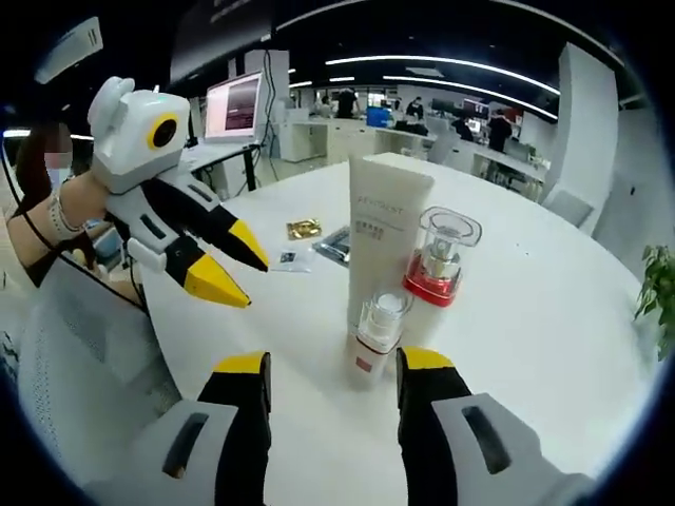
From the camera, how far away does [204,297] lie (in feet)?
0.435

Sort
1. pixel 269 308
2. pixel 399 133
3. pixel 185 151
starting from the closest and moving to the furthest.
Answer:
pixel 269 308, pixel 185 151, pixel 399 133

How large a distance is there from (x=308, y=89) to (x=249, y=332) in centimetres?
567.5

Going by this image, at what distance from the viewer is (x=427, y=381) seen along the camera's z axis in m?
0.074

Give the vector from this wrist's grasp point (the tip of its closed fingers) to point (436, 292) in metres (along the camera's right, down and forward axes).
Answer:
(0.053, -0.031, 0.001)

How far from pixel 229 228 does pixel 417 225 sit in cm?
14.4

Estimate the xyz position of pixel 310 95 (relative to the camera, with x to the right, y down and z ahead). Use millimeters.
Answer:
(-556, -3772, 4327)

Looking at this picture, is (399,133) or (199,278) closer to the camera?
(199,278)

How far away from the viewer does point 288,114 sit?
3166 millimetres

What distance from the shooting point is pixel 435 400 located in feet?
0.203

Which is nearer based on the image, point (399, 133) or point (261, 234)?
point (261, 234)

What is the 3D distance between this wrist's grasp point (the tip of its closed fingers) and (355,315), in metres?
0.085

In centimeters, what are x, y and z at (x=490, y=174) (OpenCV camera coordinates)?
(237.6, -120.2, 261.4)

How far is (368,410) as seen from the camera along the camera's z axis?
17.4cm

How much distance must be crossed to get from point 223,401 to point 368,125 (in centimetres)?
296.9

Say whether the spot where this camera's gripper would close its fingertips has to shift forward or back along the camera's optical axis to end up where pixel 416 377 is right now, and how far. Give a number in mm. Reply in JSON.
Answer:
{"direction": "back", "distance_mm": 50}

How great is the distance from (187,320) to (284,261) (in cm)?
17.9

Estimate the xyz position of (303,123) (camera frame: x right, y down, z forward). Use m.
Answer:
(-0.480, -2.031, 3.047)

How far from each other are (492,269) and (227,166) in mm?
2260

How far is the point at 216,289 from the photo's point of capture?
0.132 metres

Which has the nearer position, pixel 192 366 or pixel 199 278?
pixel 199 278

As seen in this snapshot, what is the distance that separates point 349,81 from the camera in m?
4.108

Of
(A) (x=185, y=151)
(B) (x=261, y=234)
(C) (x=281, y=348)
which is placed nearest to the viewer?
(C) (x=281, y=348)

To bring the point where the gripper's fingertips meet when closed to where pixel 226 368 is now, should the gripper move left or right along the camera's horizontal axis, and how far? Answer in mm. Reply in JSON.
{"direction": "left", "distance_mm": 59}

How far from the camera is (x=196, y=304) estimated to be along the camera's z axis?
0.275 m

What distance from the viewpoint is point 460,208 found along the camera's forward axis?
539 mm

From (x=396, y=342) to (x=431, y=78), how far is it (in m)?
5.661
